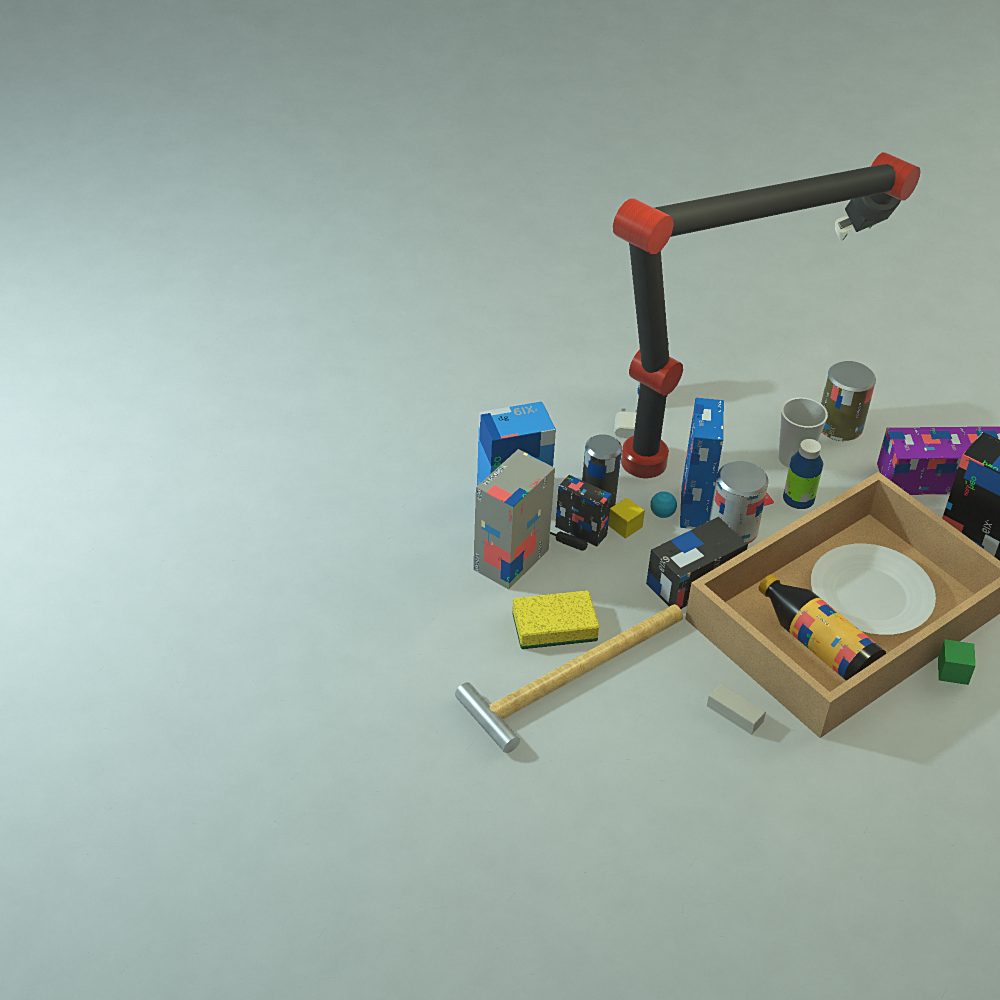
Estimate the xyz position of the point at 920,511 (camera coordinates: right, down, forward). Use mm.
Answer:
(609, 17, 2278)

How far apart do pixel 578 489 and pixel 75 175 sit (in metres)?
1.297

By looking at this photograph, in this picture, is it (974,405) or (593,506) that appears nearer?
(593,506)

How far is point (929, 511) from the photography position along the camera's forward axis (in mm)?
2275

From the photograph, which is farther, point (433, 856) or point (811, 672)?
point (811, 672)

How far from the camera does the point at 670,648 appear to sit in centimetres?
216.9

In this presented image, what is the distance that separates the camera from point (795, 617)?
2.147 meters

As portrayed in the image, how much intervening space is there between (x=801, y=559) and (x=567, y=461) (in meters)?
0.393

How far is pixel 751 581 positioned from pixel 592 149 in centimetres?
118.4

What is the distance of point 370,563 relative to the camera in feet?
7.436

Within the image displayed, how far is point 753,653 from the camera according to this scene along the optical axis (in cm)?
210.8

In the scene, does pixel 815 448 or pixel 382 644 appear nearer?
pixel 382 644

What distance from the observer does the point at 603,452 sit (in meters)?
2.255

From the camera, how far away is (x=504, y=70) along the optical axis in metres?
3.309

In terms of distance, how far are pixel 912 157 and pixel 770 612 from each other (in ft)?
4.265

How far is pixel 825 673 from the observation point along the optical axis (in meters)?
2.142

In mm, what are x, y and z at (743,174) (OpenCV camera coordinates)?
(472, -631, 3048)
